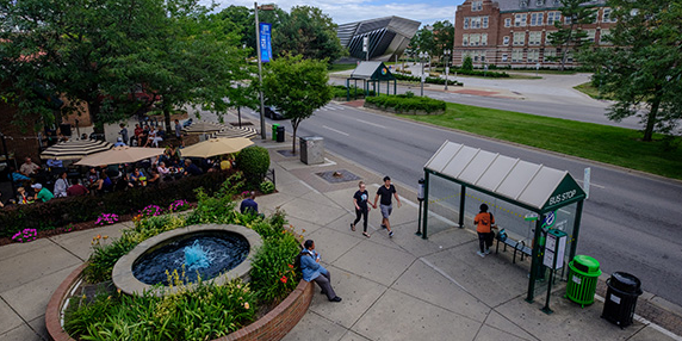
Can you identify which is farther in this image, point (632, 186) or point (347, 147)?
point (347, 147)

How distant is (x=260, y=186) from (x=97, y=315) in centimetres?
843

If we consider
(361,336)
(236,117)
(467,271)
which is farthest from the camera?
(236,117)

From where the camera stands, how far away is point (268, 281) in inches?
309

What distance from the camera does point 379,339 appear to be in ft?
23.3

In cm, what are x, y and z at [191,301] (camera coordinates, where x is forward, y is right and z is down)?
(702, -252, 220)

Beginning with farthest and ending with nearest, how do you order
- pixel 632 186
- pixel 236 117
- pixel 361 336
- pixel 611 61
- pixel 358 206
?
pixel 236 117, pixel 611 61, pixel 632 186, pixel 358 206, pixel 361 336

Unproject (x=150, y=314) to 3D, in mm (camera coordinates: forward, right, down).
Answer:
(6757, -3082, 2327)

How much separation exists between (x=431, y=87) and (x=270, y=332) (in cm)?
5489

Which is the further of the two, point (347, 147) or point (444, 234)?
point (347, 147)

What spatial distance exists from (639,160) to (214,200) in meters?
19.2

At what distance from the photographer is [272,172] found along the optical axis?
50.8ft

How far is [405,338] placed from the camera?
711 cm

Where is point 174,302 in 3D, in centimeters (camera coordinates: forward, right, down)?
(693, -276, 219)

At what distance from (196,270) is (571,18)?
3259 inches

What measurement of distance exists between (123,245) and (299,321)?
4.41 metres

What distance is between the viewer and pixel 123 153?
13.2 m

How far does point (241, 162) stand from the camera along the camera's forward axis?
15.0 meters

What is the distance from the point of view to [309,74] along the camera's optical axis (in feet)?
62.3

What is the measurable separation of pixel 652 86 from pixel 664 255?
11.9 meters

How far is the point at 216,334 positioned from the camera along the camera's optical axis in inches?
257

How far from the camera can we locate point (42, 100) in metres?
13.8
